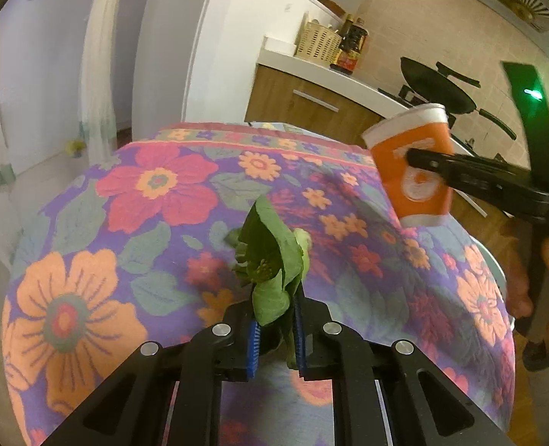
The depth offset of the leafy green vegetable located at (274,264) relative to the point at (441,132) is -6.4 cm.
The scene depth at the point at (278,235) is 9.3 cm.
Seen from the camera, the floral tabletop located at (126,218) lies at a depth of 16.3 cm.
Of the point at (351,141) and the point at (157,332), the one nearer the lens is the point at (157,332).
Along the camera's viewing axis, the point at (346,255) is 19.7 cm out.
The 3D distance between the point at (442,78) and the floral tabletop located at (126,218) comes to 79.0 cm.
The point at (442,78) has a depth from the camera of 45.0 cm.
